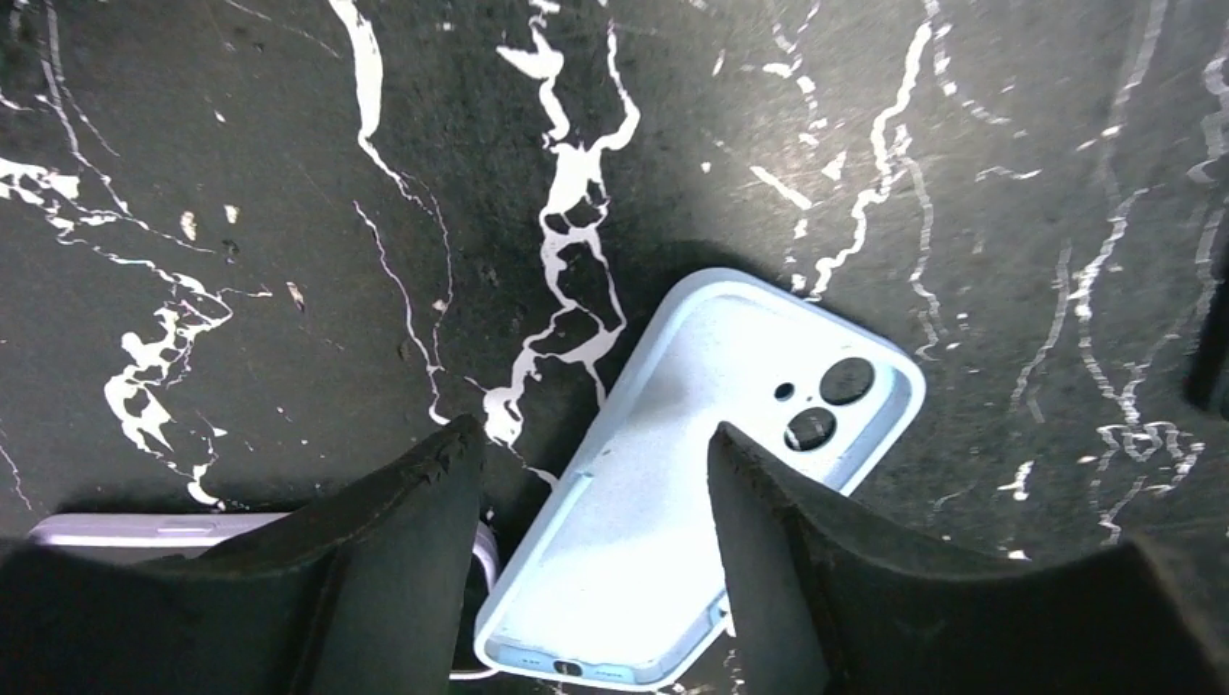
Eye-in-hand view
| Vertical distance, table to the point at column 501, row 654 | 0.8 inches |
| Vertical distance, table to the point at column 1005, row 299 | 0.0 inches |
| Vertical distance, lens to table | 5.7 inches |
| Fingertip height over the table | 1.0 inches |
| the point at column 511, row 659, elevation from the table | 0.8 inches |
